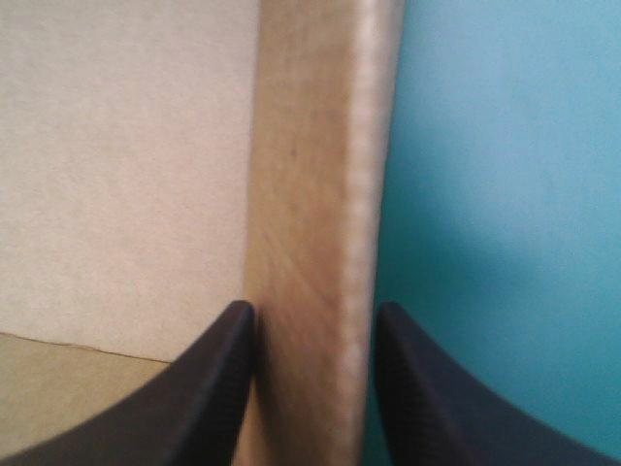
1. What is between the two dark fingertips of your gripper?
The edge of the brown cardboard-like object
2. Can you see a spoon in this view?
No, there is no spoon in view.
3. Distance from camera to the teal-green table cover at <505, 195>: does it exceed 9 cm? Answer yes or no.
Yes.
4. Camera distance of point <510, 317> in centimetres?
16.8 cm.
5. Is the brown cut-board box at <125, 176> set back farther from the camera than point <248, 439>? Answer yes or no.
Yes.
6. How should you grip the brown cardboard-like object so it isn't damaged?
Gently, without crushing it
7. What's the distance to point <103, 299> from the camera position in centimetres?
19.8 cm.
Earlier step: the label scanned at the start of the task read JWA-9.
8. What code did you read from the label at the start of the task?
The label scanned at the start read JWA-9.
